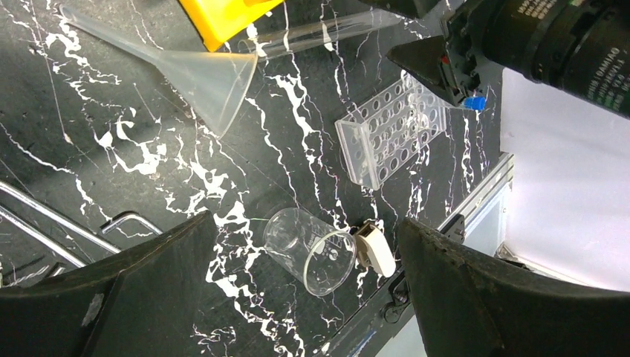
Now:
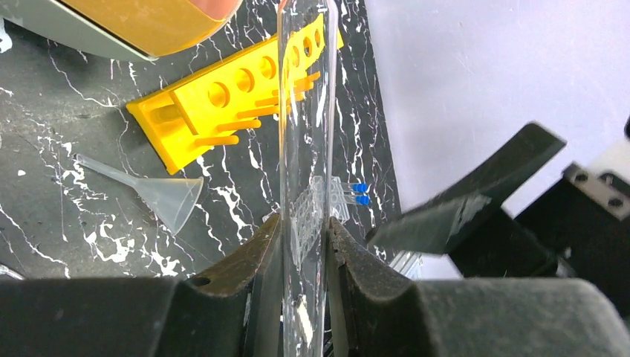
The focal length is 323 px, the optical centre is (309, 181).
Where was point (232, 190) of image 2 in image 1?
[297, 80]
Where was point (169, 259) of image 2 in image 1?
[215, 173]
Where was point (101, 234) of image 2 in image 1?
[119, 135]
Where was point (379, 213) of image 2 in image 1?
[475, 124]
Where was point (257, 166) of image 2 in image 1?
[331, 47]
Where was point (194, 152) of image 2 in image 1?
[242, 16]
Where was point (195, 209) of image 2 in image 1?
[247, 105]
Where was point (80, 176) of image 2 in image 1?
[74, 45]
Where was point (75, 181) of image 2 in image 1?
[67, 53]
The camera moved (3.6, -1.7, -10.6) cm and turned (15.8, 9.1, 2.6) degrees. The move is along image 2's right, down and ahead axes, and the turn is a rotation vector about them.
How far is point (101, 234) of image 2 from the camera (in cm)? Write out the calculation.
Match in image 1: (119, 135)
Lens distortion: small
Without the rotation = (119, 135) rotated by (-15.8, -9.1, -2.6) degrees = (41, 236)
Shift in x = 41 - 101 = -60 px
Pixels from centre = 41 - 309 = -268 px
Depth = (focal length * move right - pixels from centre * move ahead) / shift = (323 * 3.6 - (-268) * (-10.6)) / (-60) = (1162.8 - 2840.8) / (-60) = -1678 / (-60) = 28.0 cm
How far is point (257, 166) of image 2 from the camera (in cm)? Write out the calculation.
Match in image 1: (331, 47)
Lens distortion: small
Without the rotation = (331, 47) rotated by (-15.8, -9.1, -2.6) degrees = (276, 143)
Shift in y = 143 - 166 = -23 px
Pixels from centre = 143 - 181 = -38 px
Depth = (focal length * move down - pixels from centre * move ahead) / shift = (323 * (-1.7) - (-38) * (-10.6)) / (-23) = (-549.1 - 402.8) / (-23) = -951.9 / (-23) = 41.4 cm
